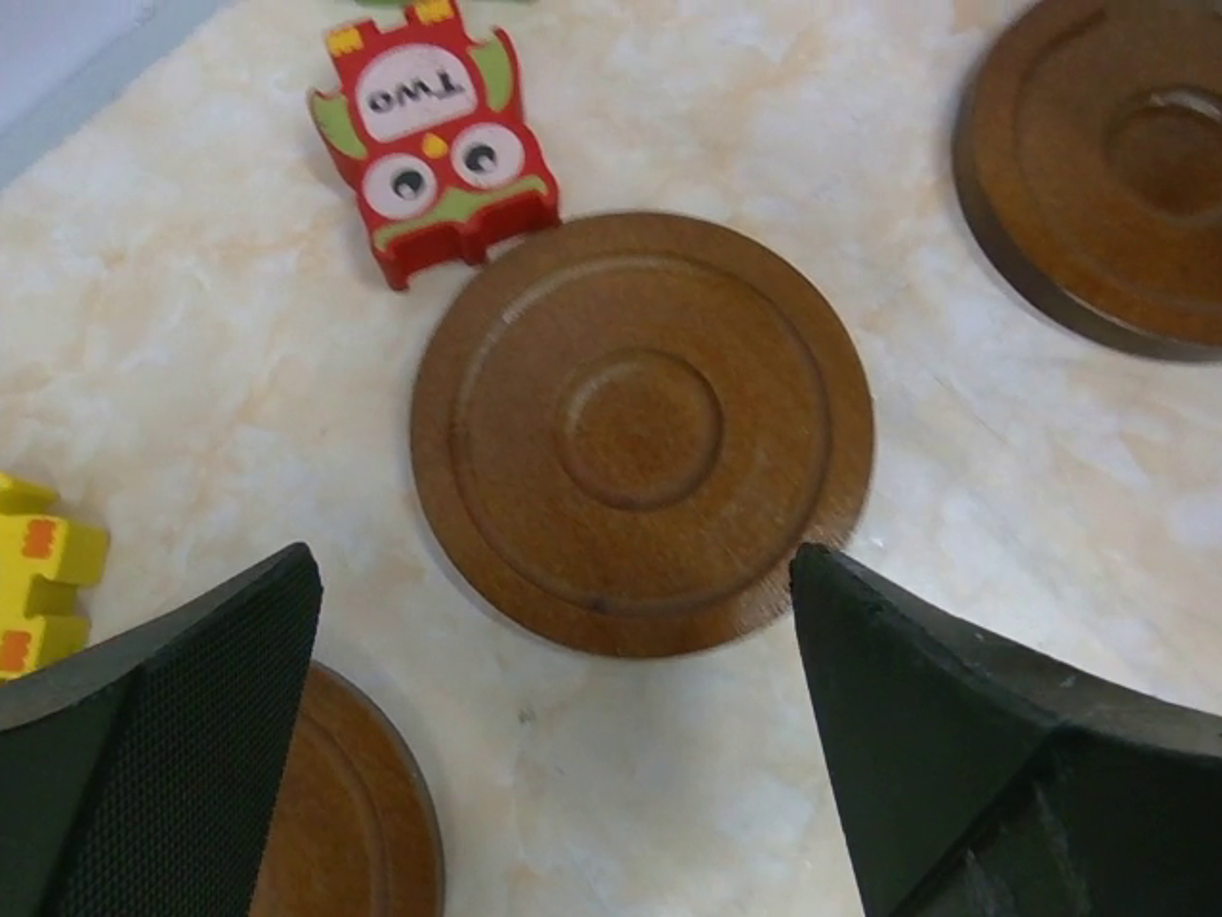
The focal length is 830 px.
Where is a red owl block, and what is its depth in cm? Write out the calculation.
Position in the image: (424, 132)
Edges: (339, 169), (519, 107)
Size in the image = √((519 - 339)² + (169 - 107)²) = 190 px
Real size ≈ 4.9 cm
Depth = focal length · real size / size in the image = 830 · 4.9 / 190 = 21.4 cm
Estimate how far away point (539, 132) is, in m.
0.226
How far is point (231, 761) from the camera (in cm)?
10.8
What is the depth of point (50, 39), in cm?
23.4
